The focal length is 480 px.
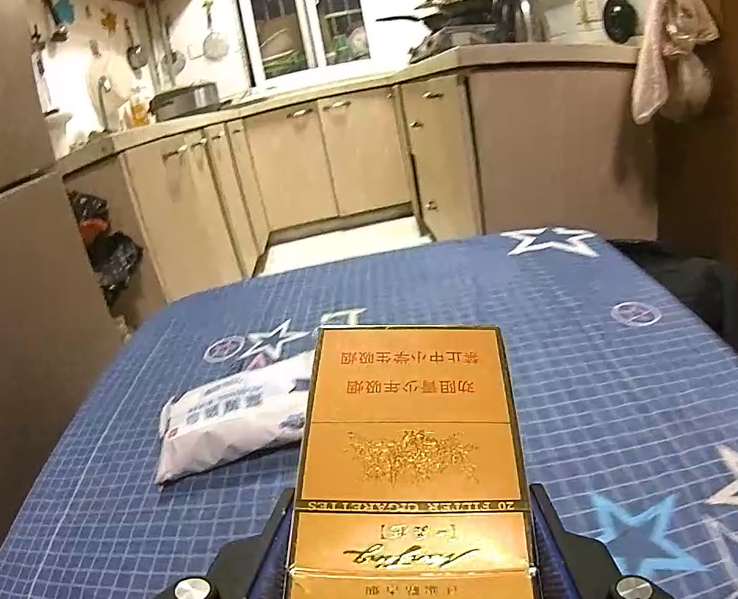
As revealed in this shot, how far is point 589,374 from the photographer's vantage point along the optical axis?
1.030 ft

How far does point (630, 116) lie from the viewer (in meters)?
1.026

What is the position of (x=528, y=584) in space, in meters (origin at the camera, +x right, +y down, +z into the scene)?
(0.032, 0.058, 0.083)

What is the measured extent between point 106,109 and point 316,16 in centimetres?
151.3

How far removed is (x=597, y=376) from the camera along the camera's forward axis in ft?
1.017

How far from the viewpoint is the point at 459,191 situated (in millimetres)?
1282

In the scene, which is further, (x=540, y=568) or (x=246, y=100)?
(x=246, y=100)

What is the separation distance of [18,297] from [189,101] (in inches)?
78.40

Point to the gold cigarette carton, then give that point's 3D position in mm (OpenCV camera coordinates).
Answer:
(413, 487), at (10, 42, 102)

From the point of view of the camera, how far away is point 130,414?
39.3 centimetres

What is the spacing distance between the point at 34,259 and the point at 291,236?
7.080 feet

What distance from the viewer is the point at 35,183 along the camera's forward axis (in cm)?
57.9

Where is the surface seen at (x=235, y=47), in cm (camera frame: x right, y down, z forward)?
(-84.2, -157.4, 261.4)

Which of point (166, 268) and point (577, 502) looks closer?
point (577, 502)

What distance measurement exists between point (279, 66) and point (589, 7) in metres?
2.070

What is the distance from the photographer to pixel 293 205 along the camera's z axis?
2.648m

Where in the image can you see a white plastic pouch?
(232,424)

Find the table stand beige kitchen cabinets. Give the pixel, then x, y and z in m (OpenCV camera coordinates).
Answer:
[334, 157], at (-0.192, -0.773, 2.536)

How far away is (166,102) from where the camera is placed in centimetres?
216.1

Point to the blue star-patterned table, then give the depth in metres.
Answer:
[609, 400], 0.284 metres

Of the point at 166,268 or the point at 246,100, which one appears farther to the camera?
the point at 246,100
